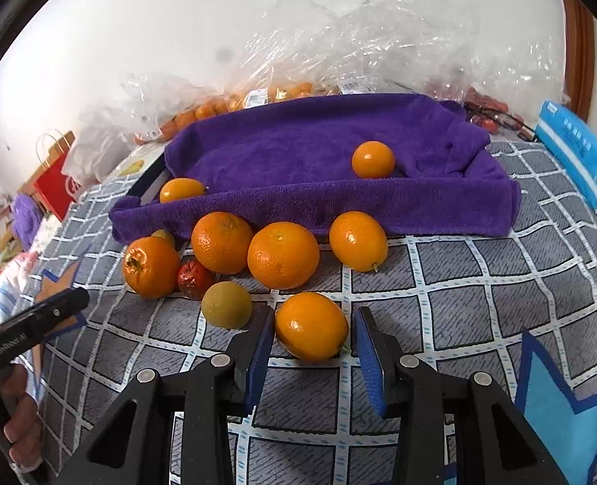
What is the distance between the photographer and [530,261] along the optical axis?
11.3 cm

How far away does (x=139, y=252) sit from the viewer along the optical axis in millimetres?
139

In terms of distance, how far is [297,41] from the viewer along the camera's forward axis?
1.041 ft

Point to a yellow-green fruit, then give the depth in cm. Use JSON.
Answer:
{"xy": [227, 304], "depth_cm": 12.3}

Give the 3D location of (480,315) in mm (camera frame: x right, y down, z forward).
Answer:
(96, 38, 105)

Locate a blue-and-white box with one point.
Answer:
(583, 159)

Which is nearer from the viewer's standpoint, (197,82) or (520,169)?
(520,169)

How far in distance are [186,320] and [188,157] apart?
8.69 inches

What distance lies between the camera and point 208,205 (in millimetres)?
162

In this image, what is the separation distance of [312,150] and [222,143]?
0.446ft

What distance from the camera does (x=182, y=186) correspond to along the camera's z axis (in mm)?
199

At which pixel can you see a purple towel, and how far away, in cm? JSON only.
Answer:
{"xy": [309, 150], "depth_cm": 24.6}

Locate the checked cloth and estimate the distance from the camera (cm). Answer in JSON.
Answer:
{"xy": [452, 298], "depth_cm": 11.5}

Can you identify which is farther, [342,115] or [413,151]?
[342,115]

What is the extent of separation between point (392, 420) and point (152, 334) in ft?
0.48

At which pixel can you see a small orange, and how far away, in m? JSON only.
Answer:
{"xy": [312, 325], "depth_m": 0.098}

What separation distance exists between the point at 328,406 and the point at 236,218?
0.12 m

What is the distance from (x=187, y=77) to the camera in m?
0.44

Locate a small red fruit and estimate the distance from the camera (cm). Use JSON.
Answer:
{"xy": [192, 279], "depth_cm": 14.4}

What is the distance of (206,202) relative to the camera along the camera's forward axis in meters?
0.16

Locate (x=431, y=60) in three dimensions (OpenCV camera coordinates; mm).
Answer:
(166, -238, 229)

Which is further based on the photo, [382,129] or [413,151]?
[382,129]

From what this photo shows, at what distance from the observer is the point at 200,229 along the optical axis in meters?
0.15
